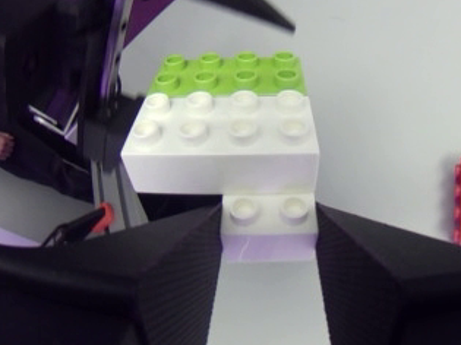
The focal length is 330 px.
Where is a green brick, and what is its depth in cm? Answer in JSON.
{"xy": [217, 75], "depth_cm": 14.1}
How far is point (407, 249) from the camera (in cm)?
6.1
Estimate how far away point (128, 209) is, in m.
0.350
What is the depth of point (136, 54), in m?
0.619
